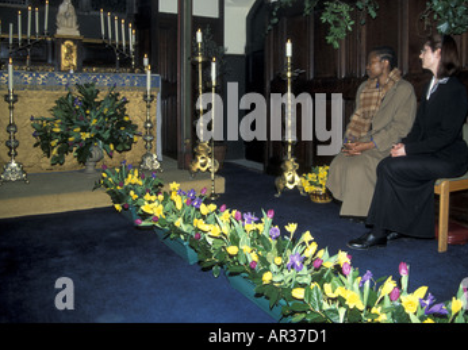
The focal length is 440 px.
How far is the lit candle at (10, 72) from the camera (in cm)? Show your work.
Edge pixels: (10, 57), (10, 92)
Real size ≈ 34.5 cm
Size in pixels = 92 − 57 = 35 px
Depth = focal length × real size / size in pixels = 440 × 34.5 / 35 = 433.7 cm
